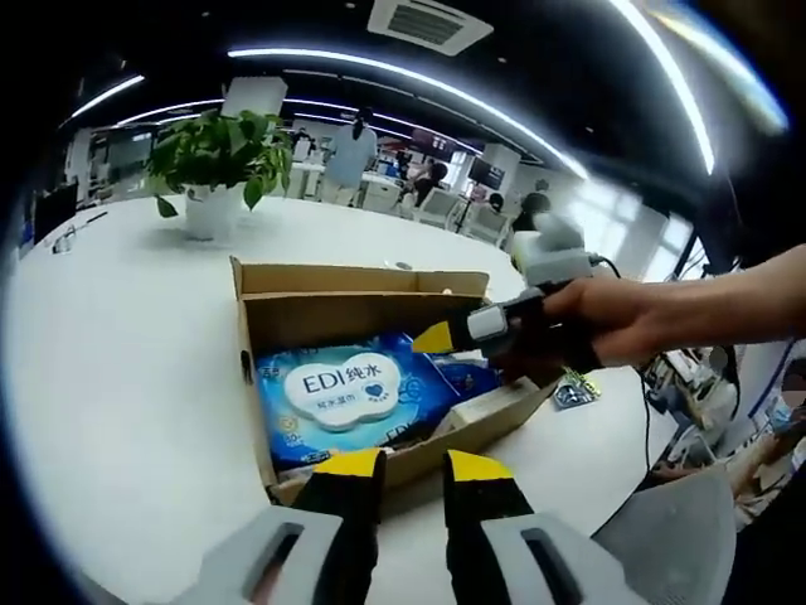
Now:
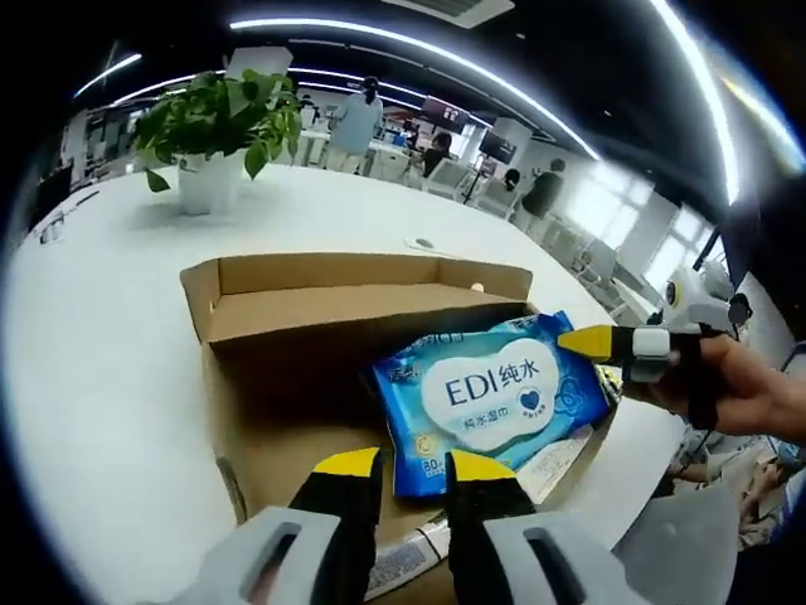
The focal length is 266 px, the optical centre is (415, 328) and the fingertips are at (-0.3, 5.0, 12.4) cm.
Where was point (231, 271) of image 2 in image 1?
[249, 275]
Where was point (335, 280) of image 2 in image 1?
[333, 287]
